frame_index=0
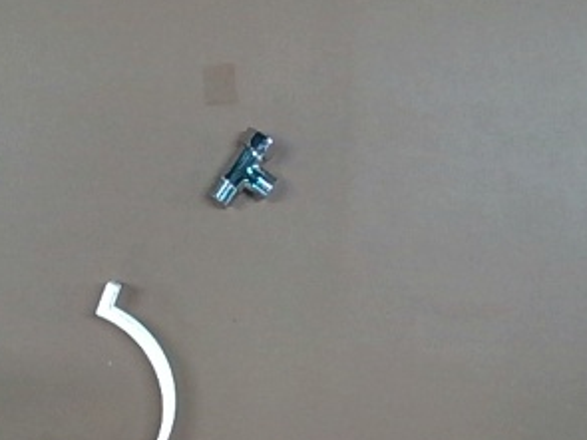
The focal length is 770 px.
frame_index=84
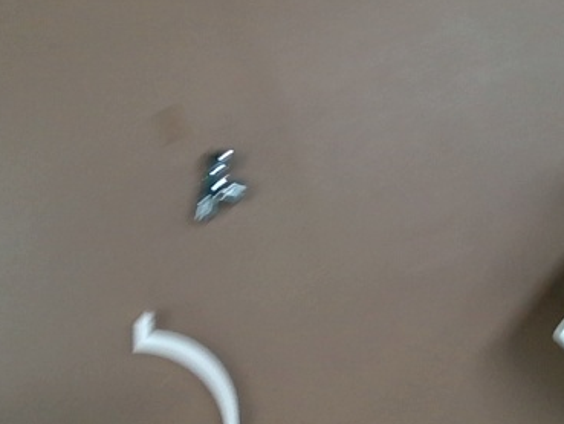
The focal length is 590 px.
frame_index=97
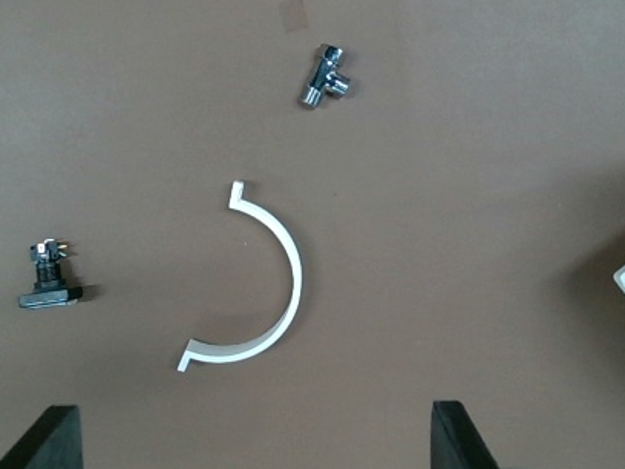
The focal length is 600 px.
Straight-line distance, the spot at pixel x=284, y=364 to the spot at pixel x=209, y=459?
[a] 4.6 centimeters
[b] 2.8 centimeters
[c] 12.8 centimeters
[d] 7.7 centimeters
c
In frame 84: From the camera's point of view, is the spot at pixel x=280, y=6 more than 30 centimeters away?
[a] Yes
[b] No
a
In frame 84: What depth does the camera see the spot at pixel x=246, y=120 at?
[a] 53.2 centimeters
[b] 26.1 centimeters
a
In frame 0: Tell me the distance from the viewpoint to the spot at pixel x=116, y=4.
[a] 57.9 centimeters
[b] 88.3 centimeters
a
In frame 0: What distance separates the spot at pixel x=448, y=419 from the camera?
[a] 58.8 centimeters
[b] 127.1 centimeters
a
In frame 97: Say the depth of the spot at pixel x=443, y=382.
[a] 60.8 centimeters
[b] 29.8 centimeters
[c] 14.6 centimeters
a
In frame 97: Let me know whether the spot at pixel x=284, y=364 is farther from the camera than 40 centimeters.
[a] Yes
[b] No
a
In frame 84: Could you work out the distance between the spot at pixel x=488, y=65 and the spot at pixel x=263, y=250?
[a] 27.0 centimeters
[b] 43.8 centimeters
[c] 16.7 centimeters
a
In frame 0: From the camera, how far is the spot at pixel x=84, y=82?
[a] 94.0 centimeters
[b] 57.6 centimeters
b
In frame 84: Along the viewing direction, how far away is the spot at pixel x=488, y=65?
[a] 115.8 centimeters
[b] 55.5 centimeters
b
